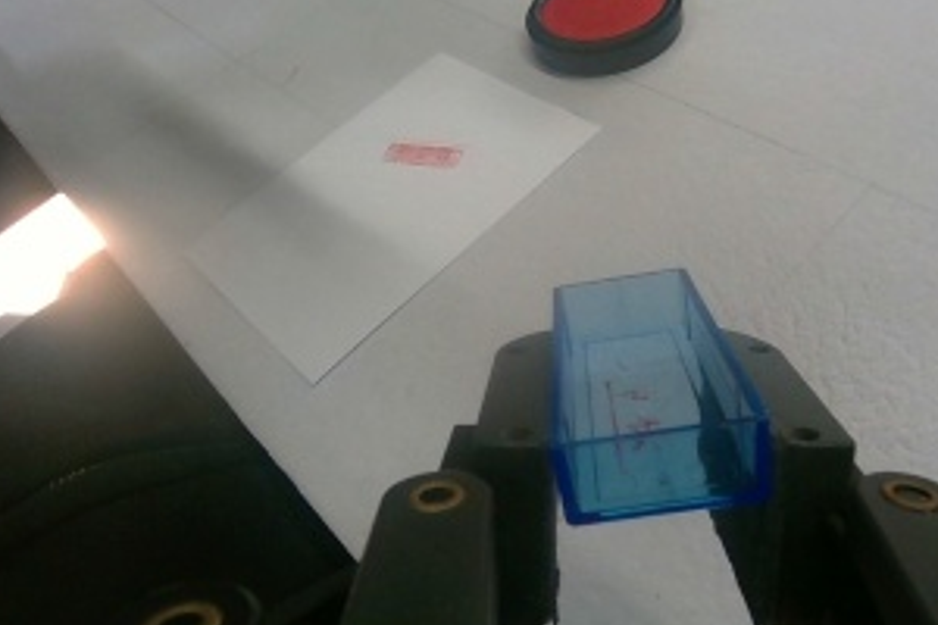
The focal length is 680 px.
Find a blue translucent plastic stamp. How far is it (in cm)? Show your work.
Pixel: (686, 401)
Edges: (554, 405), (749, 382)
Size in pixels = √((749 − 554)² + (405 − 382)²) = 196 px
True size ≈ 2.4 cm
Distance = focal length × true size ÷ size in pixels = 680 × 2.4 ÷ 196 = 8.3 cm
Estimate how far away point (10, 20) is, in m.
0.425
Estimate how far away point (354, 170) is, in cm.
28.5
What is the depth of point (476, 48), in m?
0.316
